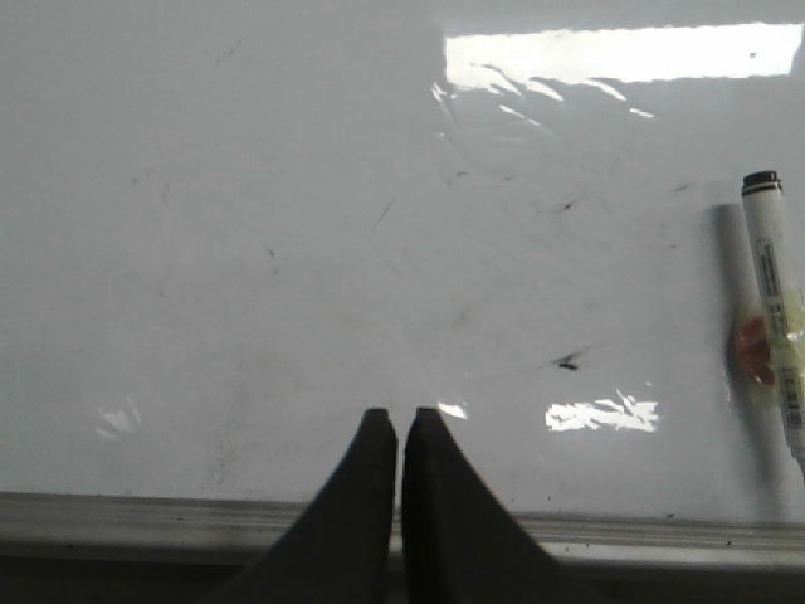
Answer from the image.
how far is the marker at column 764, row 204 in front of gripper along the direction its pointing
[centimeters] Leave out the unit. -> 16
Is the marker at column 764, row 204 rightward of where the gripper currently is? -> Yes.
